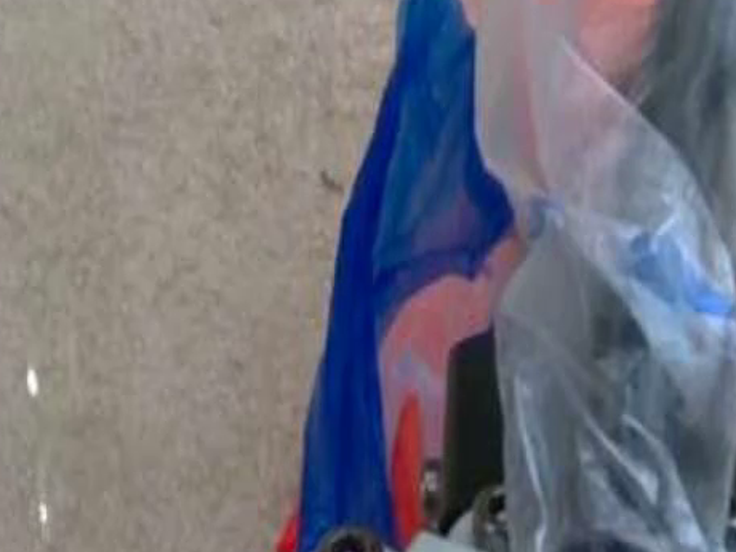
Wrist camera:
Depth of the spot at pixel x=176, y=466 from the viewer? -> 0.360 m
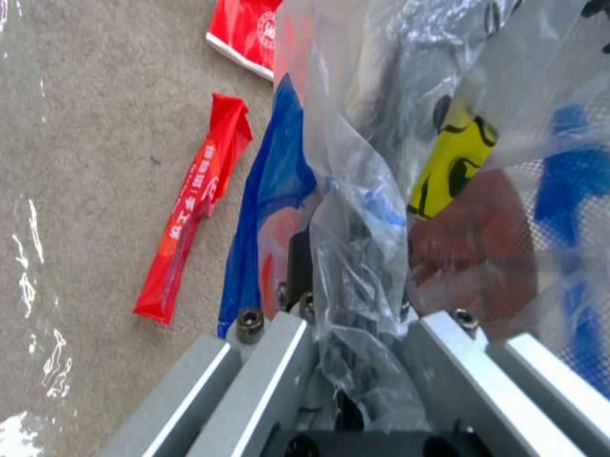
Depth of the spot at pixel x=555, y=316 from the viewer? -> 0.187 m
